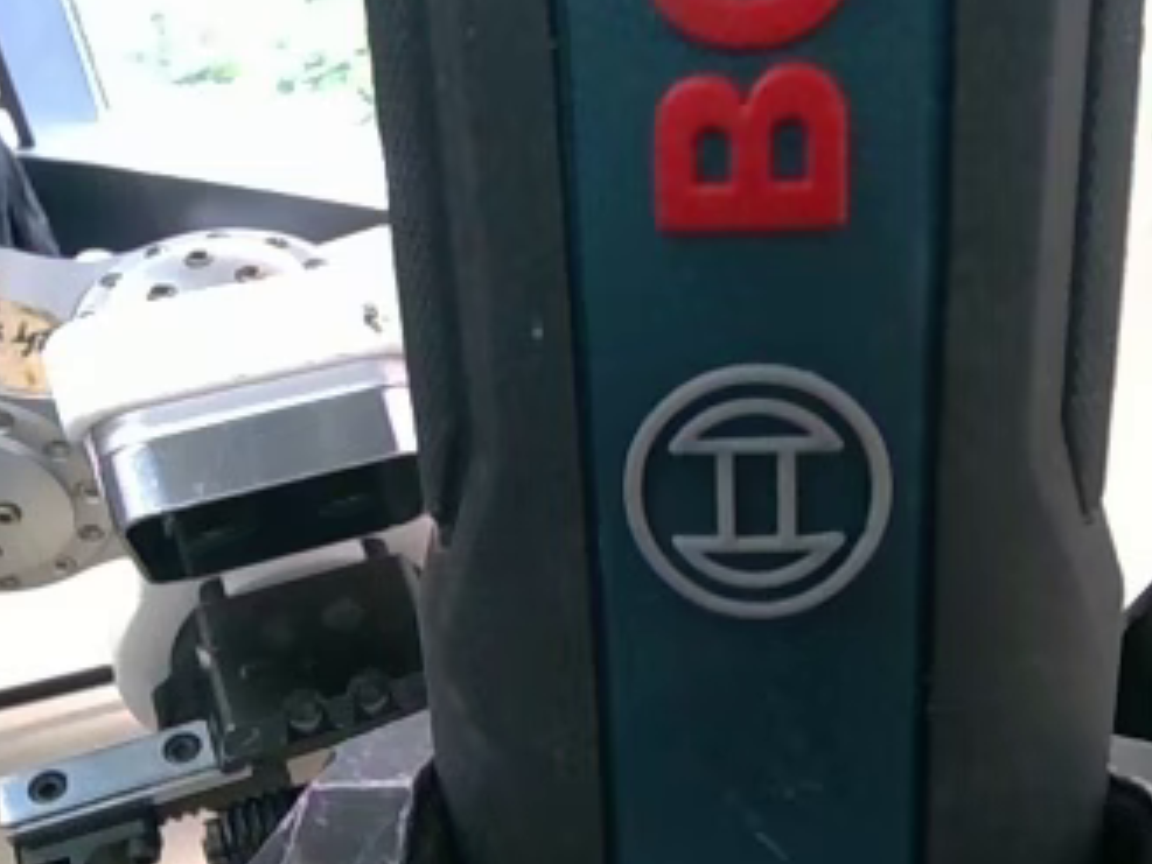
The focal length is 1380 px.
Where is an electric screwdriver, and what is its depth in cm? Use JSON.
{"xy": [761, 50], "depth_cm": 5.7}
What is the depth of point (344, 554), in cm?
19.3
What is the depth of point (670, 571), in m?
0.062
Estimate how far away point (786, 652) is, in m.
0.062
